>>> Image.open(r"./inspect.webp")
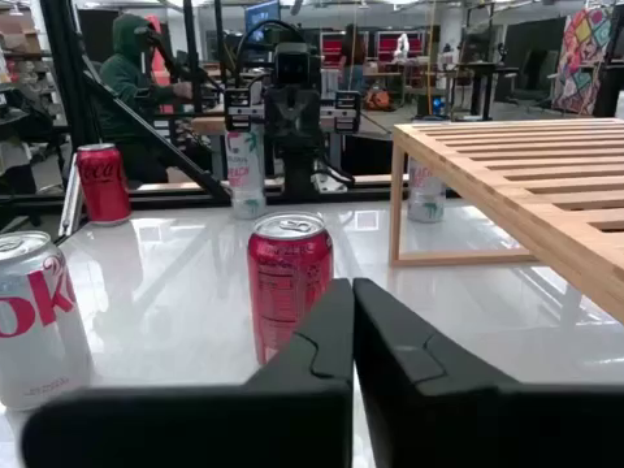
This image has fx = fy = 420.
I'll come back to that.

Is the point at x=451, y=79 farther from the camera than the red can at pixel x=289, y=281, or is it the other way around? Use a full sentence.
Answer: Between the point at x=451, y=79 and the red can at pixel x=289, y=281, the more distant from the lens is the point at x=451, y=79.
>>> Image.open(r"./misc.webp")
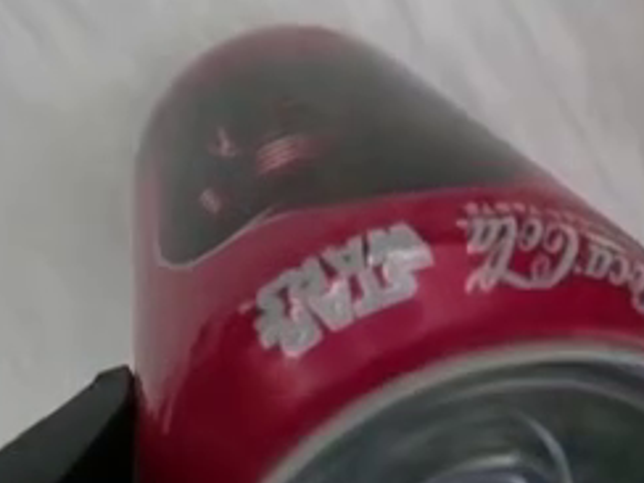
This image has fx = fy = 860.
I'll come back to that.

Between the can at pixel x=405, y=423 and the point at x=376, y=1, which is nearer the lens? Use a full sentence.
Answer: Comparing the point at x=376, y=1 with the can at pixel x=405, y=423, the nearer to the camera is the can at pixel x=405, y=423.
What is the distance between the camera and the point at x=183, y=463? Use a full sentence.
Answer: The range from the camera to the point at x=183, y=463 is 0.077 m.
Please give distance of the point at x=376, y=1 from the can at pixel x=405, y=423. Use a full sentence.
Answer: As the crow flies, the point at x=376, y=1 to the can at pixel x=405, y=423 is 0.142 m.
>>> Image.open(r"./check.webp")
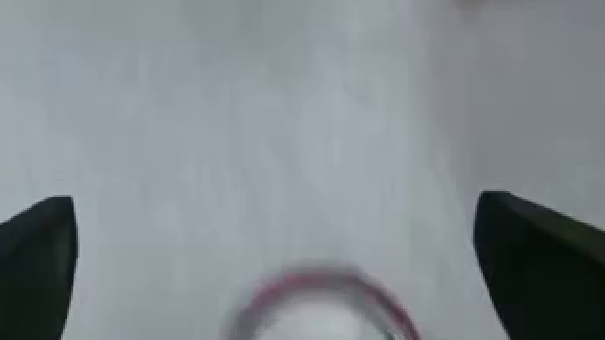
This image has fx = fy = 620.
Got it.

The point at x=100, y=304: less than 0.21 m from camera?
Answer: No
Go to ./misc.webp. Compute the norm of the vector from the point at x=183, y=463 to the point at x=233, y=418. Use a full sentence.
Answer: Measured point to point, the point at x=183, y=463 and the point at x=233, y=418 are 0.008 m apart.
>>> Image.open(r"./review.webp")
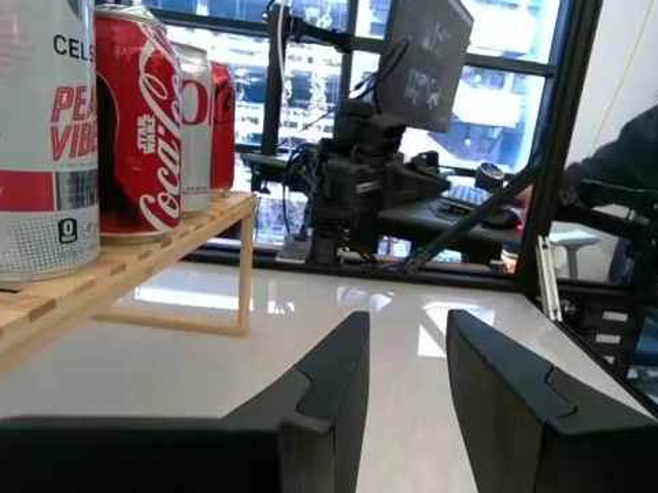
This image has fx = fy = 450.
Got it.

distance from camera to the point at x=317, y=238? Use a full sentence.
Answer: The picture puts the point at x=317, y=238 at a depth of 0.774 m.
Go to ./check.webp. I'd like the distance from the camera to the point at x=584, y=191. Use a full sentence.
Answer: The point at x=584, y=191 is at a depth of 0.321 m.
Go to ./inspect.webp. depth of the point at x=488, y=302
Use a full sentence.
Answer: As far as I can tell, the point at x=488, y=302 is 0.426 m from the camera.
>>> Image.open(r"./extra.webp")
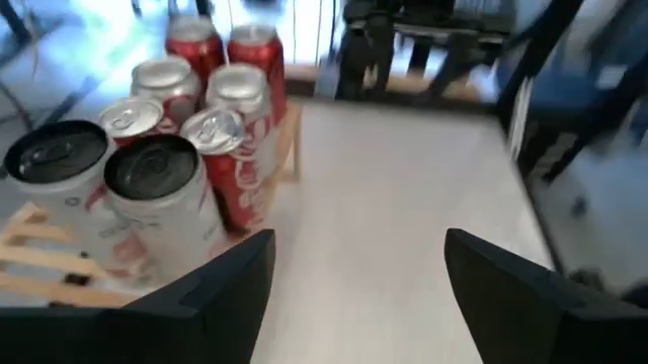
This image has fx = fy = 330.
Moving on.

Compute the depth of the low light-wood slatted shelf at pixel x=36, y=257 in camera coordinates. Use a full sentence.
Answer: Measured from the camera, the low light-wood slatted shelf at pixel x=36, y=257 is 0.310 m away.
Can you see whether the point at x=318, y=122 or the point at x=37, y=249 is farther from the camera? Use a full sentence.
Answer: Ranking the point at x=318, y=122 and the point at x=37, y=249 by depth, the farther comes out as the point at x=318, y=122.
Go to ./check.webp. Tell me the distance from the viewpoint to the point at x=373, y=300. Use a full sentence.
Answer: The picture puts the point at x=373, y=300 at a depth of 0.315 m.
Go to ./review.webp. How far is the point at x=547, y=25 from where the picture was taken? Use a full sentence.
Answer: The point at x=547, y=25 has a depth from the camera of 2.882 m.
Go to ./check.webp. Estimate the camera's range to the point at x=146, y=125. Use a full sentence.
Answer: The distance from the camera to the point at x=146, y=125 is 0.346 m.
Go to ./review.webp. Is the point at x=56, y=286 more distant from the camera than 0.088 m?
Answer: Yes
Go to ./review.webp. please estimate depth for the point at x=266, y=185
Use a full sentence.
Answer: The point at x=266, y=185 lies at roughly 1.290 m from the camera.
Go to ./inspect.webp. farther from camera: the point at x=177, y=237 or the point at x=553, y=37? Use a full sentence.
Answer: Between the point at x=177, y=237 and the point at x=553, y=37, the more distant from the lens is the point at x=553, y=37.
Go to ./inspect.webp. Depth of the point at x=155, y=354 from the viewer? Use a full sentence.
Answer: From the lens, the point at x=155, y=354 is about 0.356 m away.
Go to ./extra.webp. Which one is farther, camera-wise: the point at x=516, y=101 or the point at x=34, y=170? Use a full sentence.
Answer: Between the point at x=516, y=101 and the point at x=34, y=170, the greater distance from the camera belongs to the point at x=516, y=101.
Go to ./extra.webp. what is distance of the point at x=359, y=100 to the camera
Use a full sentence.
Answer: The picture puts the point at x=359, y=100 at a depth of 0.780 m.
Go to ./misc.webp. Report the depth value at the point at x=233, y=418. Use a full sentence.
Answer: The estimated depth of the point at x=233, y=418 from the camera is 0.073 m.
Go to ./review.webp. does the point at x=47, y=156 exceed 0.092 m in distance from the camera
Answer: Yes
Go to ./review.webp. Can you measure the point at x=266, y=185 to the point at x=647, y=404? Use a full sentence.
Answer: A straight line from the point at x=266, y=185 to the point at x=647, y=404 would be 1.048 m long.
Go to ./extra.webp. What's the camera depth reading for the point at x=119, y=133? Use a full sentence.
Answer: From where the picture was taken, the point at x=119, y=133 is about 0.259 m away.
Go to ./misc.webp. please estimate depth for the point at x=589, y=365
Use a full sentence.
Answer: Looking through the camera, the point at x=589, y=365 is about 0.074 m away.
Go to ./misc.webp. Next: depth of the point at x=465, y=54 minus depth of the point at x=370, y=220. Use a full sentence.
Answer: The extra depth of the point at x=465, y=54 over the point at x=370, y=220 is 0.120 m.
